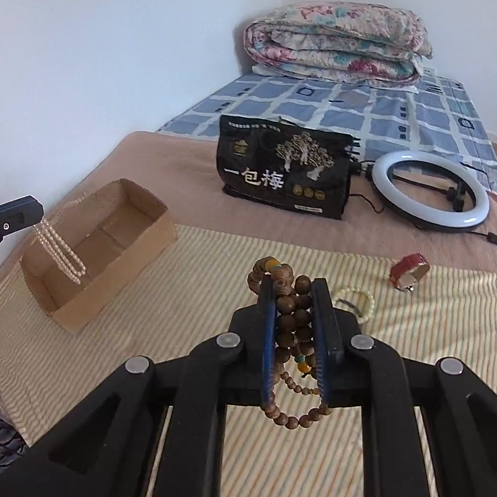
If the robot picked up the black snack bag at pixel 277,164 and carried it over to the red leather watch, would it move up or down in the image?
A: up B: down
B
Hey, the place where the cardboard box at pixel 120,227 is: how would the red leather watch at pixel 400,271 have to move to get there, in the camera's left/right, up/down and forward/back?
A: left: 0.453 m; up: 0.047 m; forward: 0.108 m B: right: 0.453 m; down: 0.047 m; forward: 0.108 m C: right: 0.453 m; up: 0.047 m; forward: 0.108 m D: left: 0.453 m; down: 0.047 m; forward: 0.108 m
A
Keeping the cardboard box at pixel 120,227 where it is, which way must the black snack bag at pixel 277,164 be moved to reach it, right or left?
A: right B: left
B
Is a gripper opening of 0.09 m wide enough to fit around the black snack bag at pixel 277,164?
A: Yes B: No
B
